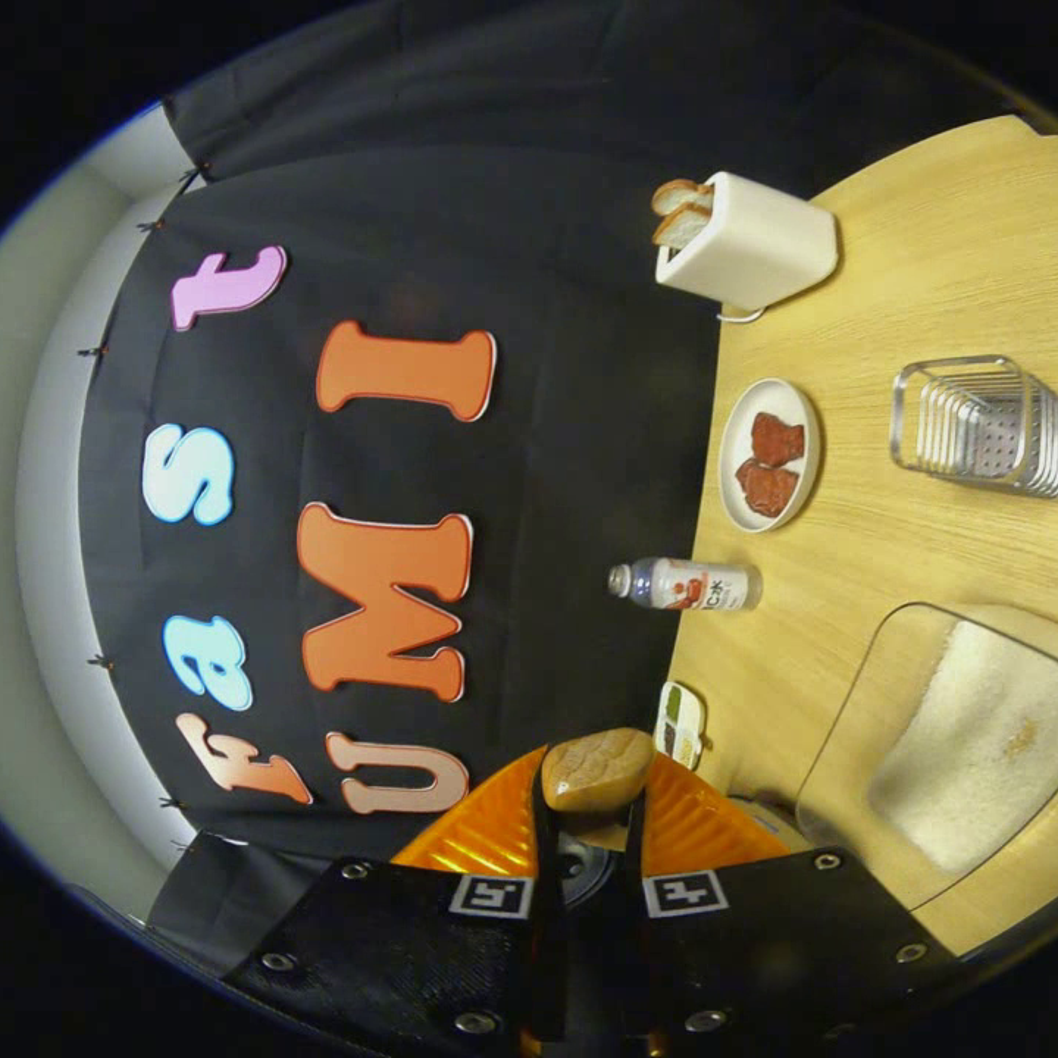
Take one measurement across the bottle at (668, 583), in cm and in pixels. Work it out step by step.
True span ≈ 19.2 cm
Endpoints: (607, 583), (760, 583)
Span in pixels = 760 − 607 = 153 px
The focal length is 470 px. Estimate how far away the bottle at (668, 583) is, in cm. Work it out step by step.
Distance = focal length × true span / span in pixels = 470 × 19.2 / 153 = 59.0 cm
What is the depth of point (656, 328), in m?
0.74
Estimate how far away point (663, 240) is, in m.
0.44
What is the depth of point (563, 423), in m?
0.75
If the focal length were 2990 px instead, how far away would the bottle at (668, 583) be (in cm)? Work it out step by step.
Distance = focal length × true span / span in pixels = 2990 × 19.2 / 153 = 375.2 cm
